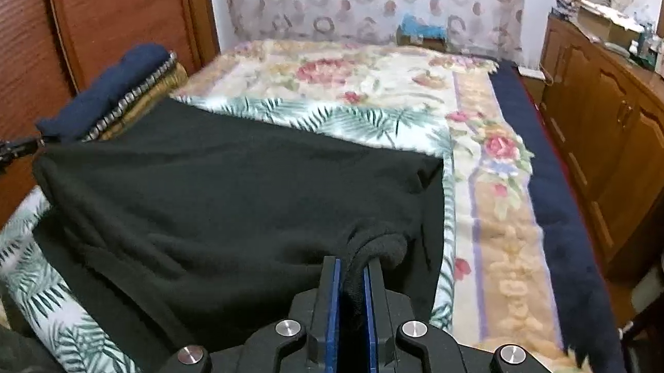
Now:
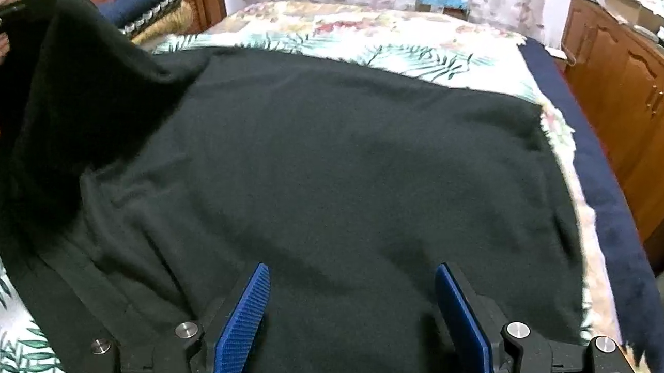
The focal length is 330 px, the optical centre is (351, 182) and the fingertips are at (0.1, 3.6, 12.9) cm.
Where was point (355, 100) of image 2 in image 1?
[299, 161]
